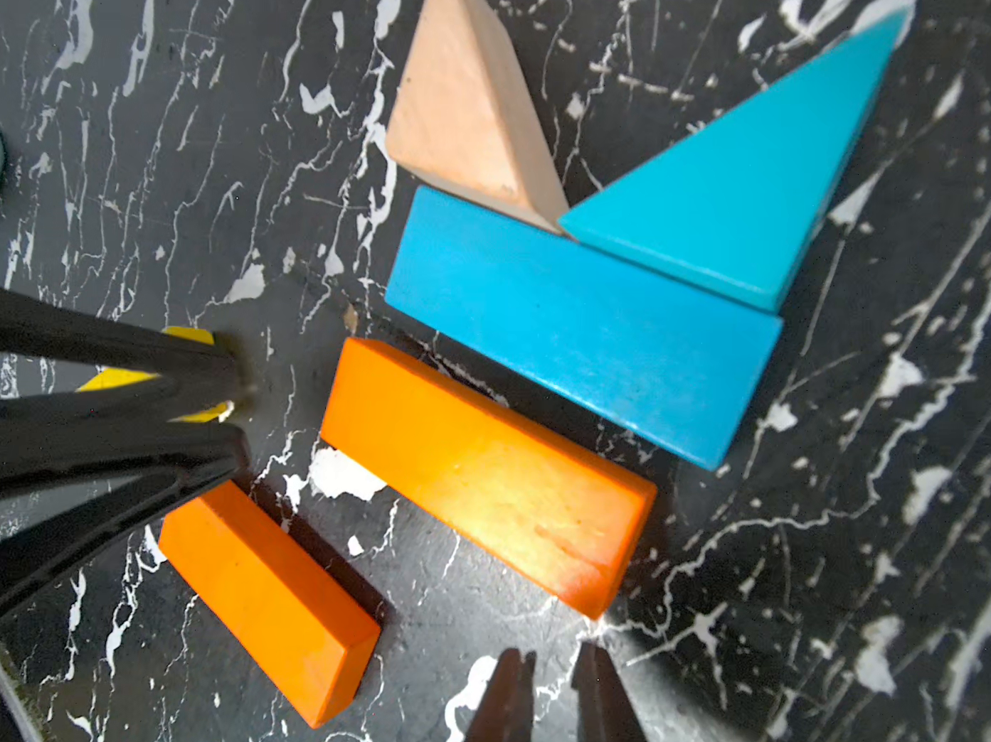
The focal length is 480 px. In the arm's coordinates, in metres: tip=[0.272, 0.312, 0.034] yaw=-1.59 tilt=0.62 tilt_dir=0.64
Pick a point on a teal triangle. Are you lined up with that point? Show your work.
Teal triangle: pixel (716, 211)
Where the gripper would land if lowered vertically: (597, 625)
Offset right in the picture ≈ 0.031 m
Offset up in the picture ≈ 0.078 m
Picture right, in the arm's axes = (cos(yaw), sin(yaw)) = (cos(-1.59), sin(-1.59)) = (-0.019, -1.000)
Picture up, in the arm's axes = (-sin(yaw), cos(yaw)) = (1.000, -0.019)
Move = offset right × picture right + offset up × picture up = 0.031 × (-0.019, -1.000) + 0.078 × (1.000, -0.019) = (0.077, -0.032) m
New position = tip + move = (0.272, 0.312) + (0.077, -0.032) = (0.349, 0.280) m
Distance to move = √(0.077² + (-0.032)²) = 0.083 m
Lined up (within 0.02 m)? 0.083 ≥ 0.02, so no
